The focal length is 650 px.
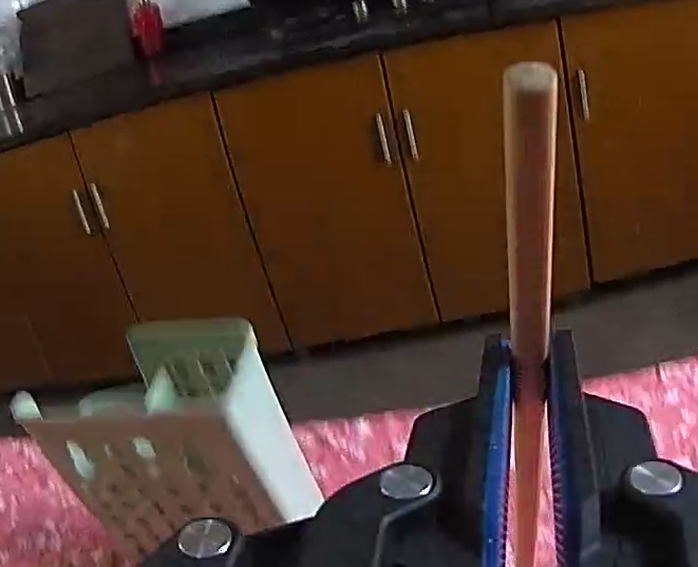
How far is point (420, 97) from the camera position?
1345mm

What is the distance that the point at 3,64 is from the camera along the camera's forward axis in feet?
6.11

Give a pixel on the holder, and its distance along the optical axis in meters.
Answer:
(184, 455), 0.297 meters

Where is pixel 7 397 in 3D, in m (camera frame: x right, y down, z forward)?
(-1.130, 0.394, 1.896)

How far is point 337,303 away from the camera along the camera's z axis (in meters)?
1.61

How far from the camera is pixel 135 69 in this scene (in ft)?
5.69

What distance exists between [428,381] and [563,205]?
52.2cm

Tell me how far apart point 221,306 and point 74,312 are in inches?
17.39

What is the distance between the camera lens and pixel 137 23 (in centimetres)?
179.6

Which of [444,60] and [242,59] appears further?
[242,59]

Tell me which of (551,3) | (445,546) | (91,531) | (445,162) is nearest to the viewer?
(445,546)

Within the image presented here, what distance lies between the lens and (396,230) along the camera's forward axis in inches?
59.09

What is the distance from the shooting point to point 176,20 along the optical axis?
6.079ft

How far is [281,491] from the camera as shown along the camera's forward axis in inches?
12.40

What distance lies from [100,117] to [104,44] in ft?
1.88

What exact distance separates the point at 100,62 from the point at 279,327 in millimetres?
998

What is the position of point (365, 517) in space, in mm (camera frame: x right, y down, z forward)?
(1, 28, 74)

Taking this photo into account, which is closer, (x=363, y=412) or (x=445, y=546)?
(x=445, y=546)
